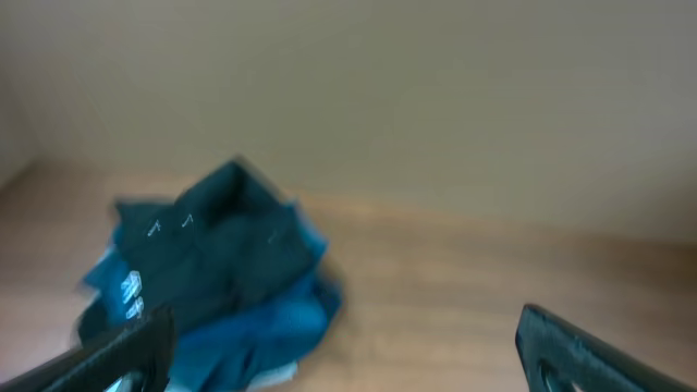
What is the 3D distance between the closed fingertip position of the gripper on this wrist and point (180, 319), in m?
0.33

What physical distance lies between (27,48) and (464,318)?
0.81 metres

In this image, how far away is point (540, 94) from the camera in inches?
22.39

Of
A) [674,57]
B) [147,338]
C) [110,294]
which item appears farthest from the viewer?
[674,57]

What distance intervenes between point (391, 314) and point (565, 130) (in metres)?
0.44

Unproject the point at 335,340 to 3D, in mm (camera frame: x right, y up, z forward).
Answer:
(-20, -216, 531)

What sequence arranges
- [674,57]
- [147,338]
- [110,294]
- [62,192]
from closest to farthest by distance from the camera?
[147,338] < [110,294] < [674,57] < [62,192]

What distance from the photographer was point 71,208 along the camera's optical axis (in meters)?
0.61

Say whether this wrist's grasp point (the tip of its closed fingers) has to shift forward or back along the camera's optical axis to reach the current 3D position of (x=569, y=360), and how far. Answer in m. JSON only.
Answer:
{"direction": "back", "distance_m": 0.022}

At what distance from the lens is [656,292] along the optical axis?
71.1cm

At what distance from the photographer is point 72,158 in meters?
0.68

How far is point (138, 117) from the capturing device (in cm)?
61.3

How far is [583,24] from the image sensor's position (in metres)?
0.49

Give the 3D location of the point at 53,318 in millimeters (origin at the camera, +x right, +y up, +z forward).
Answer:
(-408, -168, 483)

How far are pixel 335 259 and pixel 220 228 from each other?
25.7cm

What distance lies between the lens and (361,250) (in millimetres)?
659

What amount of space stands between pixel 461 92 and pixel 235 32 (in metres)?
0.36

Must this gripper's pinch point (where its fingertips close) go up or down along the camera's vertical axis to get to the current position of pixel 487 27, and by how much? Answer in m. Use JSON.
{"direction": "up", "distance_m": 0.273}

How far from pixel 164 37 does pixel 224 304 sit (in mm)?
400

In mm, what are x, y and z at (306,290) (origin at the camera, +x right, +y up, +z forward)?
(-55, -119, 451)

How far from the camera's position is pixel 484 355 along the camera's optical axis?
55.3 centimetres

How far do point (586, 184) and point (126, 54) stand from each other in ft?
2.83

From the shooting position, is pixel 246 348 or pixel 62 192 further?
pixel 62 192

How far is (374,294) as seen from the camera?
1.959 feet

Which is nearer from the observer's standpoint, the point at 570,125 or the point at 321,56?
the point at 321,56

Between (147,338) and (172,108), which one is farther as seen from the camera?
(172,108)

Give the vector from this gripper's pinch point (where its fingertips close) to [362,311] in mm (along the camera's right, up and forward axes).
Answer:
(21, -152, 475)
